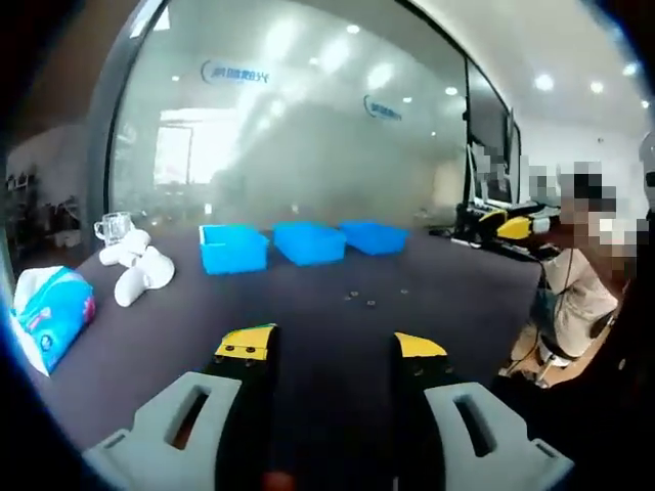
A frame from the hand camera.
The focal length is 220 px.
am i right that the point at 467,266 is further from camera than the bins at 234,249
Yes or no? Yes.
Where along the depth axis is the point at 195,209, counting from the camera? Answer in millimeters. Approx. 574 mm.
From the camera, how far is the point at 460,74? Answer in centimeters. Approx. 113.0 cm.
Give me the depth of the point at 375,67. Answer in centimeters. Approx. 76.3 cm.
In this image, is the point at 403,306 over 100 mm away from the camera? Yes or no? Yes.
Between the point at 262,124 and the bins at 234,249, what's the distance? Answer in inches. Approx. 19.1 in.
